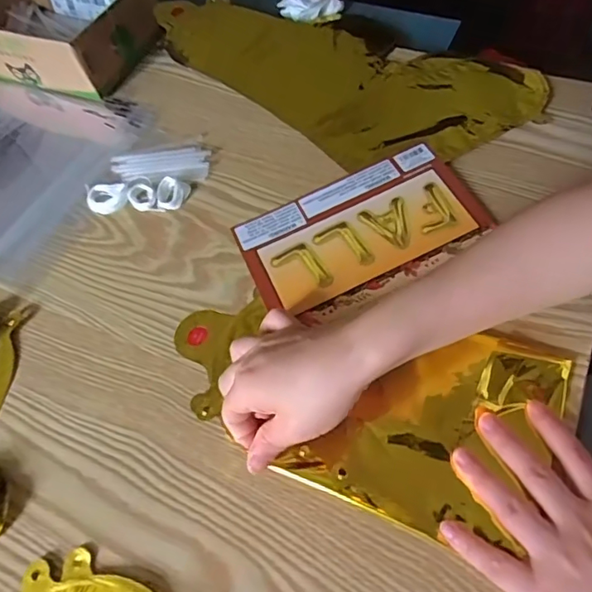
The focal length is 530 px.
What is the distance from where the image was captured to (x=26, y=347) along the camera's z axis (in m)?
0.446

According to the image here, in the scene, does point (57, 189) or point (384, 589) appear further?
point (57, 189)

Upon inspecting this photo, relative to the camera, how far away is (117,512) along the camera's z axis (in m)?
0.371

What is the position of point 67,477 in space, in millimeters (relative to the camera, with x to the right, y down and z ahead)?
(-146, 116, 390)

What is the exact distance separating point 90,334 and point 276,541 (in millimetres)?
212

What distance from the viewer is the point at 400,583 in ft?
1.041

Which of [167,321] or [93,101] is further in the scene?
[93,101]

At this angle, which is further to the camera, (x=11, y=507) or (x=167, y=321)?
(x=167, y=321)

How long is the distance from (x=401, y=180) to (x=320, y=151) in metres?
0.085

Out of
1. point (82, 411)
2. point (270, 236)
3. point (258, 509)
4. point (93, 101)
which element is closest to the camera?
point (258, 509)

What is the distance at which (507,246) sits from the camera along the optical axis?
0.997ft

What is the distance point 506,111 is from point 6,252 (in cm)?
47.6

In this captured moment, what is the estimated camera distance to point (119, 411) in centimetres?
40.4

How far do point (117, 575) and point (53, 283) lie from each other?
235 millimetres

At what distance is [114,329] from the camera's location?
440 mm

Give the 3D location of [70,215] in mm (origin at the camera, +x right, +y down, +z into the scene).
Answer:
(-202, -76, 513)

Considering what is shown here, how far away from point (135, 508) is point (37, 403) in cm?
11.3

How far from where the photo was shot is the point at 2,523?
382 mm

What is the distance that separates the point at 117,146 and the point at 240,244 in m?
0.194

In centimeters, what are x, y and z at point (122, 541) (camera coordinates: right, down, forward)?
(-10.3, 14.6, 36.1)

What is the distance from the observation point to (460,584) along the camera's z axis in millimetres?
310

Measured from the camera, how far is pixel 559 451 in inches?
12.57

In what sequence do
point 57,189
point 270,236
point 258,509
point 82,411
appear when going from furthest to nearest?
point 57,189
point 270,236
point 82,411
point 258,509
